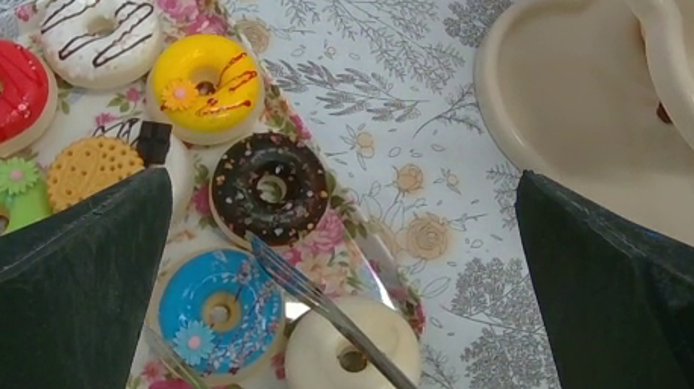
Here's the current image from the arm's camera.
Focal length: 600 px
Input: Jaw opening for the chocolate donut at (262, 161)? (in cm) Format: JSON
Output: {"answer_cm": 6.4}
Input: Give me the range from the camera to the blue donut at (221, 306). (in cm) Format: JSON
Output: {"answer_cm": 30.2}
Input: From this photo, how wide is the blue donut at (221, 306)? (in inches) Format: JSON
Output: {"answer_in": 2.2}
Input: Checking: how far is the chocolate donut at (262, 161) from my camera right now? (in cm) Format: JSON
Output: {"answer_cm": 33.6}
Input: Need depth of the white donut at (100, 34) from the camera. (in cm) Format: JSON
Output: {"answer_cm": 35.1}
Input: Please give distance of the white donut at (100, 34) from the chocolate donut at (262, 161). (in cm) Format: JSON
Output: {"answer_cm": 12.4}
